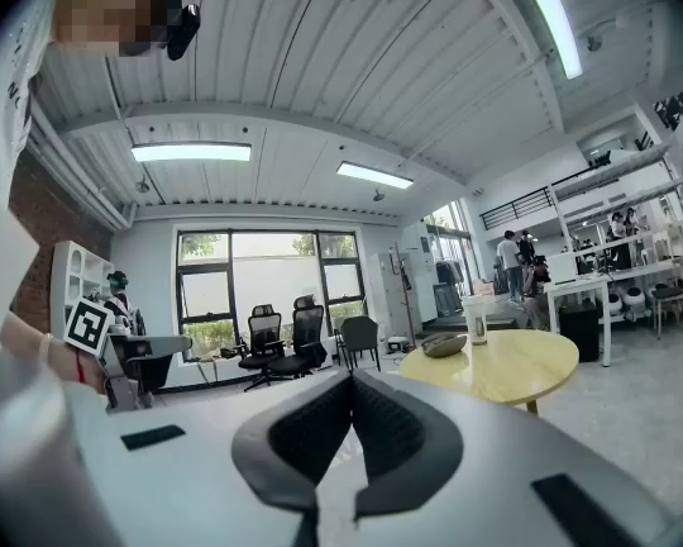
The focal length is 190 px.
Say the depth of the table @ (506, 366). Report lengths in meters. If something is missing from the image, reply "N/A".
About 0.39 m
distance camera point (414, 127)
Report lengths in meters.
About 1.88 m
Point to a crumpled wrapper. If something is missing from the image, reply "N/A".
N/A
